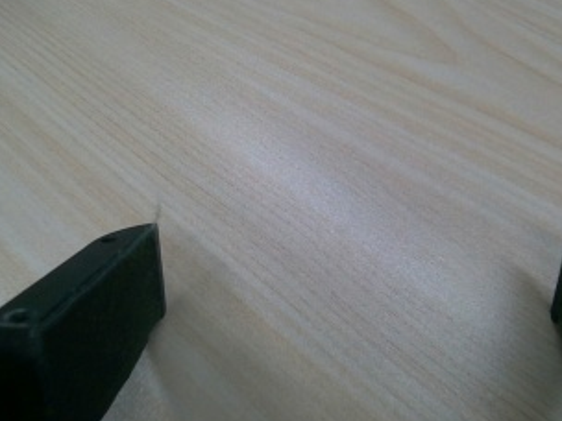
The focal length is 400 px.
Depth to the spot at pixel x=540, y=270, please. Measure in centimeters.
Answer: Measured from the camera, the spot at pixel x=540, y=270 is 9.7 cm away.
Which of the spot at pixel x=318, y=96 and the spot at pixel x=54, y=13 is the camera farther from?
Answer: Of the spot at pixel x=318, y=96 and the spot at pixel x=54, y=13, the more distant from the viewpoint is the spot at pixel x=54, y=13.
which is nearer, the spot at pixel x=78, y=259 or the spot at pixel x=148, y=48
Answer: When the spot at pixel x=78, y=259 and the spot at pixel x=148, y=48 are compared by distance to the camera, the closer is the spot at pixel x=78, y=259.
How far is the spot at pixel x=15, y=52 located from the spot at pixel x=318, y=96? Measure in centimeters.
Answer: The spot at pixel x=15, y=52 and the spot at pixel x=318, y=96 are 10.7 cm apart.
